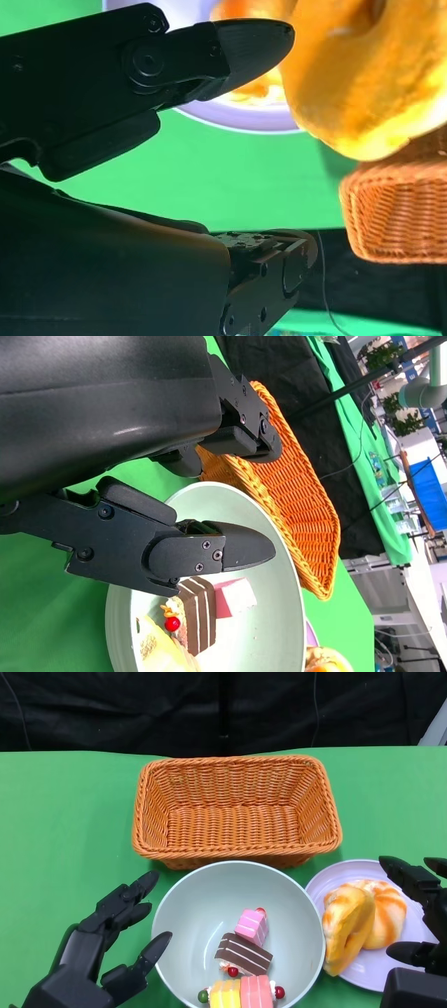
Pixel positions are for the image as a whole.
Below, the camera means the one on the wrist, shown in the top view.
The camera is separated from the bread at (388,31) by 0.142 m.
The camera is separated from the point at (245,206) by 0.499 m.
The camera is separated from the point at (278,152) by 0.385 m.
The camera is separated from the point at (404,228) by 0.397 m.
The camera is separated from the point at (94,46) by 0.077 m.
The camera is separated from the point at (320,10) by 0.169 m.
